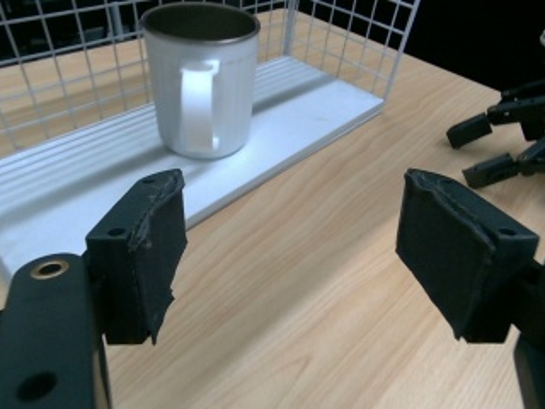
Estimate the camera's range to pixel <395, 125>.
It's roughly 0.419 m from the lens.

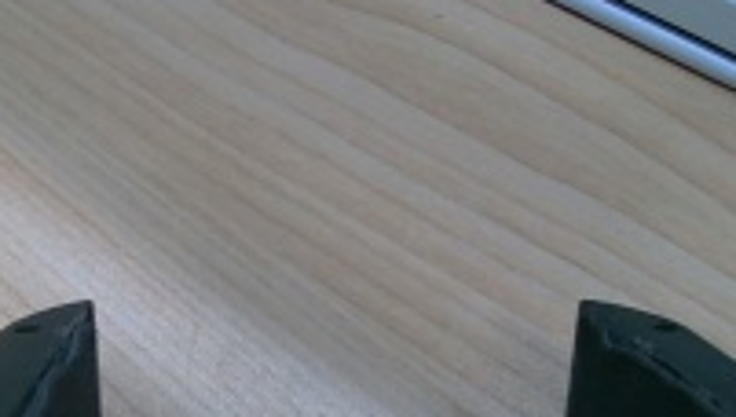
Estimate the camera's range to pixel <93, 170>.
It's roughly 0.131 m from the lens.

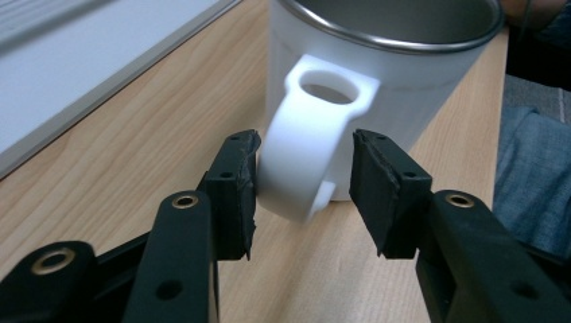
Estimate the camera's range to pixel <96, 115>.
It's roughly 0.189 m from the lens.

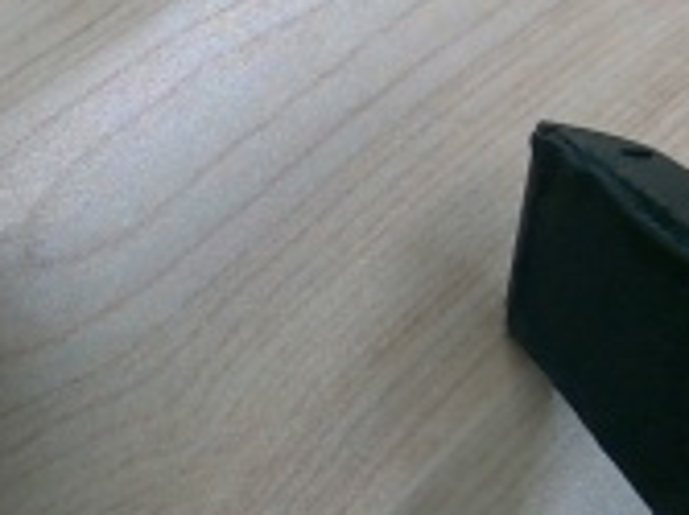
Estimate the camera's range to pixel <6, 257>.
It's roughly 0.101 m from the lens.

